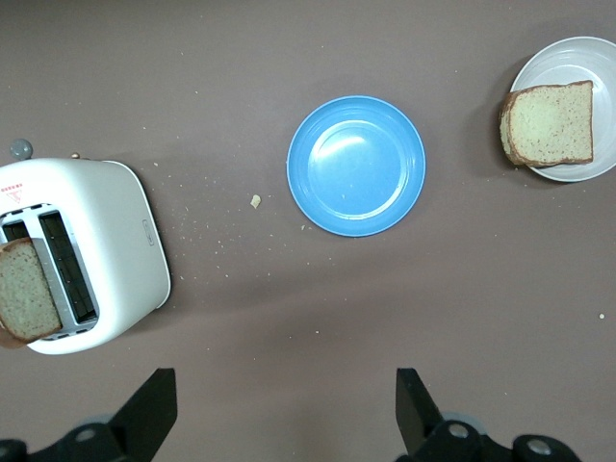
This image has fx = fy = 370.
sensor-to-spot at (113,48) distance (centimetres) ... 53.0
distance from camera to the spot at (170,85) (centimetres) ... 53.7
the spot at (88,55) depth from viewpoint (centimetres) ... 53.1
